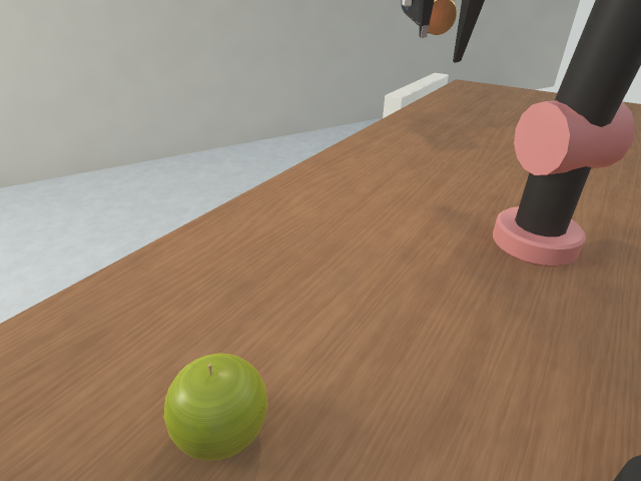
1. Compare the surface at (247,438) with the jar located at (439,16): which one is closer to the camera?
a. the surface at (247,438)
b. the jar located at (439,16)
a
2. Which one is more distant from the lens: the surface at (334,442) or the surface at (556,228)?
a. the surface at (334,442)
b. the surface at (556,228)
b
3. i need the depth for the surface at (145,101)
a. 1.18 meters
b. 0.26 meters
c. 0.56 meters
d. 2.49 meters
d
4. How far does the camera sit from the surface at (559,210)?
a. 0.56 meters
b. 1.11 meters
a
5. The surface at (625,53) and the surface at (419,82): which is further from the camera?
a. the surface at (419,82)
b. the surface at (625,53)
a
